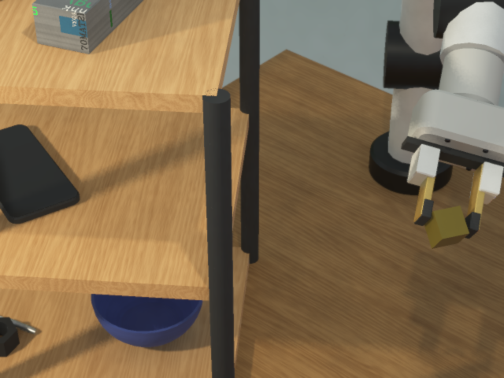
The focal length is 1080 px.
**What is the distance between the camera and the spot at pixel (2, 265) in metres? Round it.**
0.94

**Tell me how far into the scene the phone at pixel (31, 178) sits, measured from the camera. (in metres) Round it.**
1.03

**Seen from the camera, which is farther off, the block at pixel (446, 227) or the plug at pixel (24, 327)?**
plug

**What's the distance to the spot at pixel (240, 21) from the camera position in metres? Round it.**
1.07

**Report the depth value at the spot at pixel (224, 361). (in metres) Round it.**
0.96

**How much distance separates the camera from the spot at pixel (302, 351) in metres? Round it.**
1.14

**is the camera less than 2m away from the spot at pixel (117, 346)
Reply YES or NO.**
YES.

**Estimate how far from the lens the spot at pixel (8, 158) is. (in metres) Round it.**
1.05

